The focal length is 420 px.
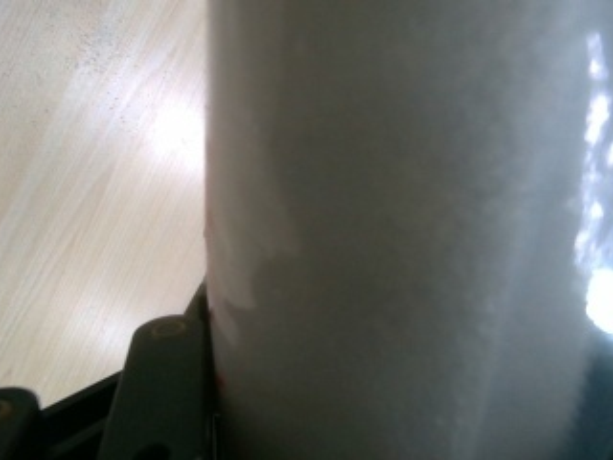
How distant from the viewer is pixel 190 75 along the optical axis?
0.315 meters

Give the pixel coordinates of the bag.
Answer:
(407, 230)

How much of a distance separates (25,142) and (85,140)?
4.1cm

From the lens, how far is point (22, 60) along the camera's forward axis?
175mm

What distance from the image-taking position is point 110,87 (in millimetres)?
236

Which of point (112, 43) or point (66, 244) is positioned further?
point (66, 244)

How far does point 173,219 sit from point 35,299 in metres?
0.119

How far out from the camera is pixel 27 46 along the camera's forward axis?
0.574ft

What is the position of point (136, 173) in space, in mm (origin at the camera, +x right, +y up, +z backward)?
(-124, 41, -306)

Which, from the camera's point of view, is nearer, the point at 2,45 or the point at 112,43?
the point at 2,45

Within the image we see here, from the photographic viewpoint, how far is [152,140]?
0.306m

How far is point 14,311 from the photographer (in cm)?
24.9

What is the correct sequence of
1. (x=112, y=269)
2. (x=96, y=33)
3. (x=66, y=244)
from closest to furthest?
1. (x=96, y=33)
2. (x=66, y=244)
3. (x=112, y=269)

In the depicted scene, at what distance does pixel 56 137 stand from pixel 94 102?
3.0 cm

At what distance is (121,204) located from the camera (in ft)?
1.004

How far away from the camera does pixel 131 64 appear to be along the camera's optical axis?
244 millimetres

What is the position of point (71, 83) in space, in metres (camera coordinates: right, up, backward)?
(-0.116, 0.073, -0.207)

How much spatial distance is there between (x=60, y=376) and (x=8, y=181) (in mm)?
212
